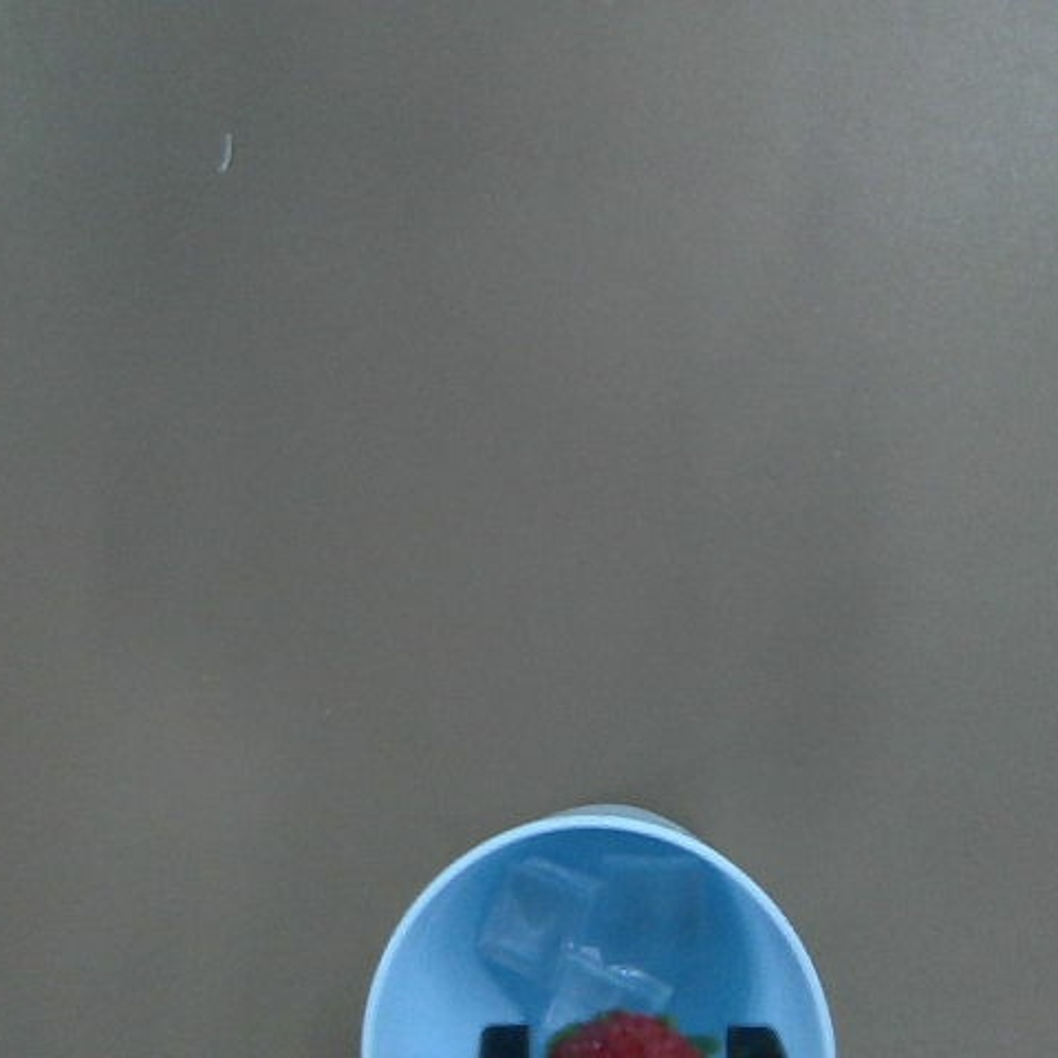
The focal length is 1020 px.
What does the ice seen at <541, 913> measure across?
2cm

